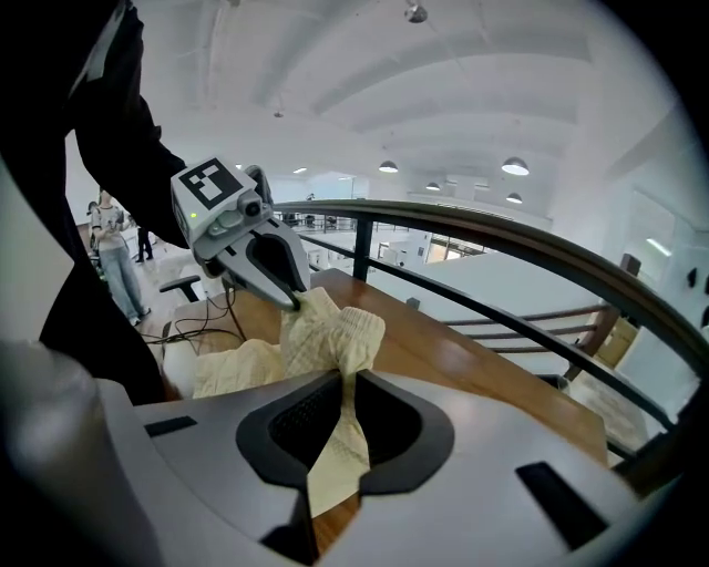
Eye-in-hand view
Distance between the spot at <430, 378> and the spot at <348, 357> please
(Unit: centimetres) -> 24.8 centimetres.
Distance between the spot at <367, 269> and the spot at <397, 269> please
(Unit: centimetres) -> 15.0 centimetres.
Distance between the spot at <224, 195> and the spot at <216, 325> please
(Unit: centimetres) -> 33.3 centimetres.
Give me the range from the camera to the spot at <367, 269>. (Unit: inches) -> 29.1 inches.
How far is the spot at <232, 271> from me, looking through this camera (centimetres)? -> 15.5 centimetres.
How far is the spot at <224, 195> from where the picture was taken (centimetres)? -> 14.0 centimetres.
